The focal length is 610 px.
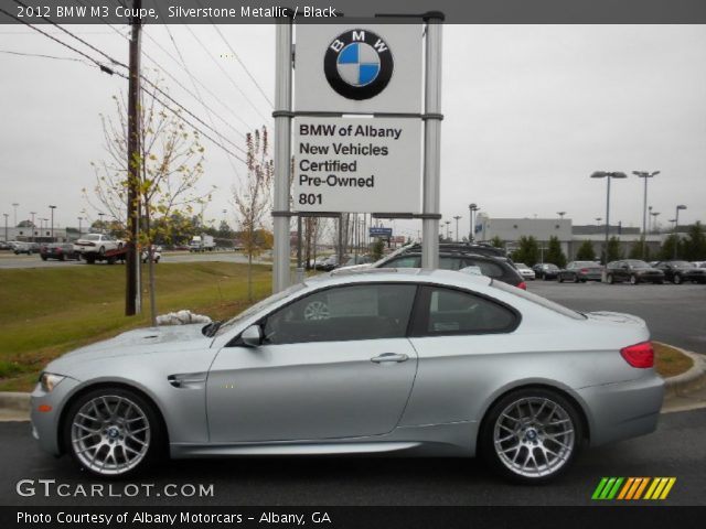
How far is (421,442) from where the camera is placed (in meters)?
4.24

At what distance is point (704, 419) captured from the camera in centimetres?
578

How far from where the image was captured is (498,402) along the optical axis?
13.9ft

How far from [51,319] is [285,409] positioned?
16.9 m

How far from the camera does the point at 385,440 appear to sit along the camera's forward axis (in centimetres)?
423

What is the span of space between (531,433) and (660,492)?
93 centimetres

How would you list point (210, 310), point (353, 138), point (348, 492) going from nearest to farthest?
point (348, 492) → point (353, 138) → point (210, 310)

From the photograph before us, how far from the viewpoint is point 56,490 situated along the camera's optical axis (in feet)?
13.7

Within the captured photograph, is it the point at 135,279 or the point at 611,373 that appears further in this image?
the point at 135,279

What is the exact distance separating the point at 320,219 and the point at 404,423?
32.1 meters

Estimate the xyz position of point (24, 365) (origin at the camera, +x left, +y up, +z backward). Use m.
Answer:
(4.57, -1.41, -8.55)

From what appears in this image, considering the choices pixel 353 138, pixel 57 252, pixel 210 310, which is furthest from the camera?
pixel 57 252

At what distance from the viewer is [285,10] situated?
27.1ft

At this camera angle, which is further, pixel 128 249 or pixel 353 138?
pixel 128 249

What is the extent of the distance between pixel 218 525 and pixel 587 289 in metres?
28.2

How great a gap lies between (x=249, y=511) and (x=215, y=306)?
11718 millimetres

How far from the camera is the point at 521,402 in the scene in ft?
13.9

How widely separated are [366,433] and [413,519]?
0.67 meters

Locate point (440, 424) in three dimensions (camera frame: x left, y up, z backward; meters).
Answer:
(-0.60, -1.11, -4.23)

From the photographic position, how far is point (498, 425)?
4.22 m

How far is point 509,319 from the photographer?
176 inches

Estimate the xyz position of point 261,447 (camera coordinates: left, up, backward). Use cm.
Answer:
(63, -127, -423)

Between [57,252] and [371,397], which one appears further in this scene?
[57,252]
